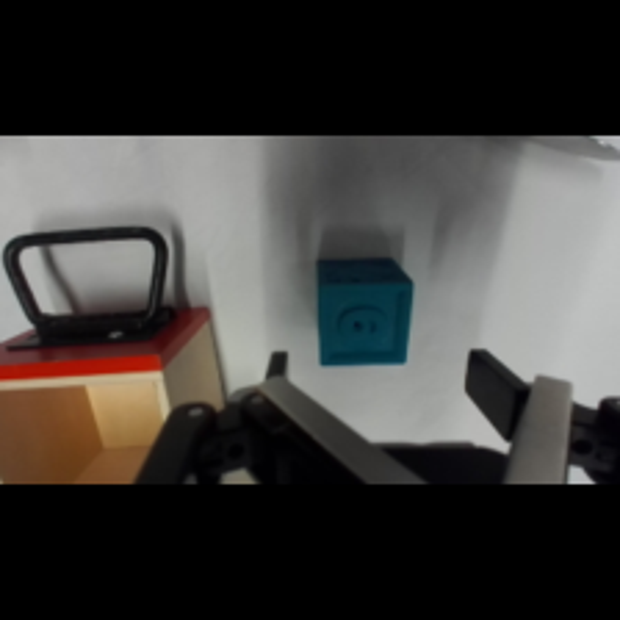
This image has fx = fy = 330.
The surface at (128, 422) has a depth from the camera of 27 centimetres.
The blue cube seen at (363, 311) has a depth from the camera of 19 centimetres.
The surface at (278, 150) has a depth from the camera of 20 centimetres.
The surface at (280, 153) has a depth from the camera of 21 centimetres.
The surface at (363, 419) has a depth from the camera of 28 centimetres.
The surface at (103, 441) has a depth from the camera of 28 centimetres.
